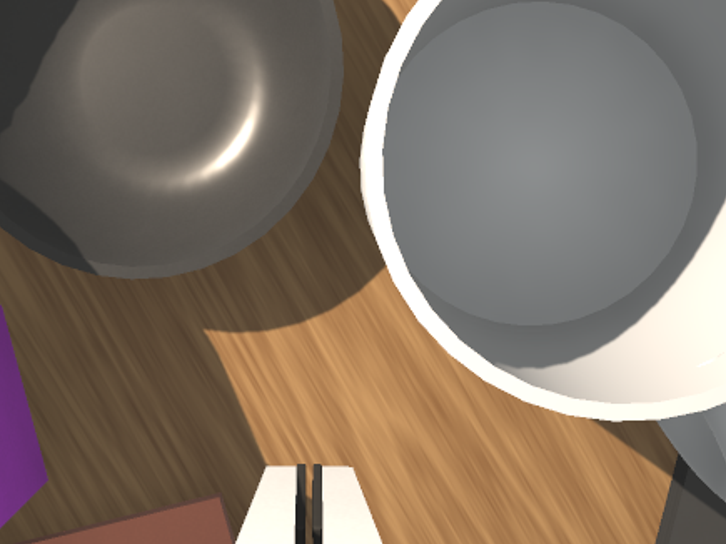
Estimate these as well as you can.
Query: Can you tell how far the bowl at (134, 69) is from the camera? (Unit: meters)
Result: roughly 0.249 m
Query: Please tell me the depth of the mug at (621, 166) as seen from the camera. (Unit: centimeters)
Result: roughly 25.3 cm
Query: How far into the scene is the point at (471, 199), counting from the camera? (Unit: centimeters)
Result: roughly 25.4 cm
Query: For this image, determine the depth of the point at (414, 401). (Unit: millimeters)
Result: roughly 263 mm
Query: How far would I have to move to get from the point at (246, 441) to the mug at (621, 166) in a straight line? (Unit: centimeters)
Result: roughly 12.2 cm
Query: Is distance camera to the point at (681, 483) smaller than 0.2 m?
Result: no
